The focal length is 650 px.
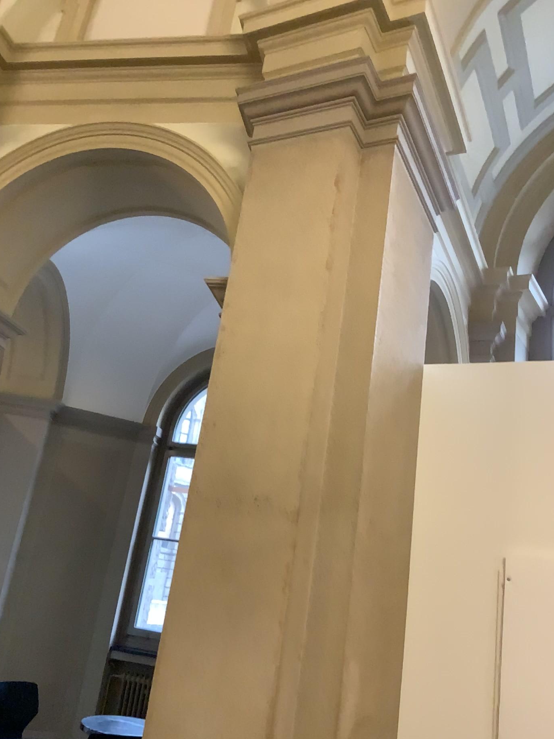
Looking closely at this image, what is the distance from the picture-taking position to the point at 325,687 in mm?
2441

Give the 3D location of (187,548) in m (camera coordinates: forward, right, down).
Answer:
(2.73, -0.38, 0.75)

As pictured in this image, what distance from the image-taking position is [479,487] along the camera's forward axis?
335 centimetres

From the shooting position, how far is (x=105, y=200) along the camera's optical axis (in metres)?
4.27

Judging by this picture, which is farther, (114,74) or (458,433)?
(114,74)

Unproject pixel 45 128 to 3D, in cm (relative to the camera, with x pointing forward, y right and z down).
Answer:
(398, -142, -148)

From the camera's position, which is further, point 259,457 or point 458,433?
point 458,433

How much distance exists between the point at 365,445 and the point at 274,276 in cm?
88

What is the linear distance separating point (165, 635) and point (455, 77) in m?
3.41

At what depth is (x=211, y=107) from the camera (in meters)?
3.81

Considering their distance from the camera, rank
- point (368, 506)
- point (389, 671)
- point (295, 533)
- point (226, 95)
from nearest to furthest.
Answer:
point (295, 533), point (368, 506), point (389, 671), point (226, 95)

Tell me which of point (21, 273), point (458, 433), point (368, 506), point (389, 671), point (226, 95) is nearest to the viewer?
point (368, 506)

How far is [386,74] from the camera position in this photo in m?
3.34

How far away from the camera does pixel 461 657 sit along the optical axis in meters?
3.10

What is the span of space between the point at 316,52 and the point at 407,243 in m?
1.12

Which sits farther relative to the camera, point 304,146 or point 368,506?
point 304,146

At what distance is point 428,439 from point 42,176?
2771mm

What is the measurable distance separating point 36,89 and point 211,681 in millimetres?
3567

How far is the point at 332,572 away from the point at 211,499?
23.0 inches

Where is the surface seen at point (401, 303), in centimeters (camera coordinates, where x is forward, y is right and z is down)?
(341, 66, -35)

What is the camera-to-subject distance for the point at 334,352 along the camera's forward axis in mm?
2863

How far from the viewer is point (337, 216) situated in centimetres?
299

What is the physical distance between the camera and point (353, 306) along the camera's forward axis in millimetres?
2924
